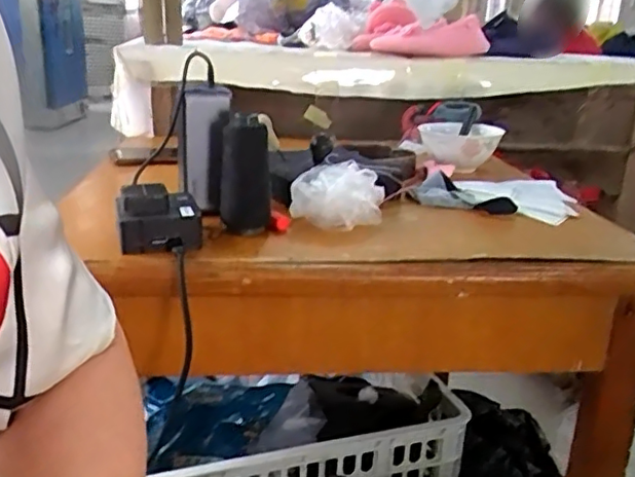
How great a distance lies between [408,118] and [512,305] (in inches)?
23.85

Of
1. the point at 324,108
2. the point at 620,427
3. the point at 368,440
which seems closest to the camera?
the point at 620,427

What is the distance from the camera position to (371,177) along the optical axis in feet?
2.223

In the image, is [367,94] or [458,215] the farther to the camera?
[367,94]

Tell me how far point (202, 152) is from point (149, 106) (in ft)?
1.632

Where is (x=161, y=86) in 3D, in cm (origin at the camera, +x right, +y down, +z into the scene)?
(-26.5, -25.8, 108.8)

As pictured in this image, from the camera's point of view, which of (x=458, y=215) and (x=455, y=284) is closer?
(x=455, y=284)

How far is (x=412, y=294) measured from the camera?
571 millimetres

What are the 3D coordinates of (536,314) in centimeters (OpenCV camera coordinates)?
(19.7, 6.8, 57.3)

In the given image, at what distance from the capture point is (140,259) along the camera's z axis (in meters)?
0.560

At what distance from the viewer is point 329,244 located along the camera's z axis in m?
0.613

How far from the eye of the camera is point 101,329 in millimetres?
340

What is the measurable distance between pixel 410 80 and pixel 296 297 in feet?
2.336

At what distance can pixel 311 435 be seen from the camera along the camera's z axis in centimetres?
88.8

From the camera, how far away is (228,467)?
2.503 ft

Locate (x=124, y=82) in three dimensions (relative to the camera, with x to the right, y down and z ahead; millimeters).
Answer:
(-333, -269, 1103)

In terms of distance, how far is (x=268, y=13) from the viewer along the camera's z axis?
1711mm

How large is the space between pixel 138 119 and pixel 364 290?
27.26 inches

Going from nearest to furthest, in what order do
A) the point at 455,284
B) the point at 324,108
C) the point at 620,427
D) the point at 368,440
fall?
the point at 455,284
the point at 620,427
the point at 368,440
the point at 324,108

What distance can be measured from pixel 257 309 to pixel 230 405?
33.4 cm

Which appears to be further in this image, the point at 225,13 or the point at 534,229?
the point at 225,13

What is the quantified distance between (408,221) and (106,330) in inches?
18.11

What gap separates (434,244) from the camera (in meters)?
0.708
